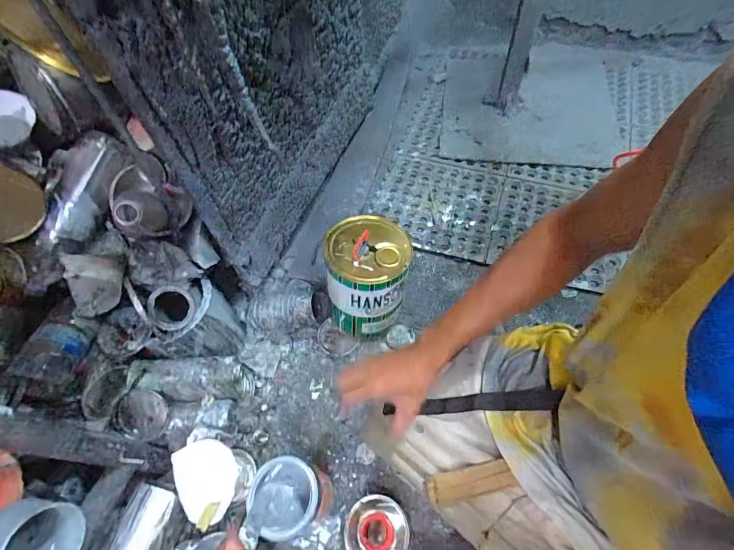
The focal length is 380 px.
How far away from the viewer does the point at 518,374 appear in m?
0.52

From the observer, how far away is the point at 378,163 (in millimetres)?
1066

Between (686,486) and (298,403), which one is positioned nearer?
(686,486)

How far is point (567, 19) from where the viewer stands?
1.17 meters

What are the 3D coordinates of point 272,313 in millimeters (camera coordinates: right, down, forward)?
(-190, 77, 773)

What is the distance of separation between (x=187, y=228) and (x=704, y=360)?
0.69 metres

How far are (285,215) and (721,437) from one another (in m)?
0.78

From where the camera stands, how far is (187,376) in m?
0.67

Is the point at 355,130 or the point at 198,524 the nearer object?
the point at 198,524

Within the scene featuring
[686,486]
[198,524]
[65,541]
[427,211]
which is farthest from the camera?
[427,211]

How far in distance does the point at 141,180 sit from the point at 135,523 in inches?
21.14

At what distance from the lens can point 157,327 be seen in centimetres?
62.9

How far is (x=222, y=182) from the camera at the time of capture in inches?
25.34

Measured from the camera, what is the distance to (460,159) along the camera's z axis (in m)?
1.06

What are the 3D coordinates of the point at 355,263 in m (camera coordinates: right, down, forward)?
(-0.020, -0.021, 0.681)

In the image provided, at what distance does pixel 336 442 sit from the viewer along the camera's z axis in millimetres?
721

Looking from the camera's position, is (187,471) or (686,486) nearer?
(686,486)

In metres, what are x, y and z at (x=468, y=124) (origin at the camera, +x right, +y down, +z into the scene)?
(0.297, -0.440, 1.118)

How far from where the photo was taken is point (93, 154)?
58.3cm

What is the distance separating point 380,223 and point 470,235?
0.29 metres

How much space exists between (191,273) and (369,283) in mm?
298

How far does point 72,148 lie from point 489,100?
1036 millimetres

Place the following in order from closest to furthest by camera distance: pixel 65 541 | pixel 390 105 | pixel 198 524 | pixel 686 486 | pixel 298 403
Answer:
pixel 686 486
pixel 65 541
pixel 198 524
pixel 298 403
pixel 390 105
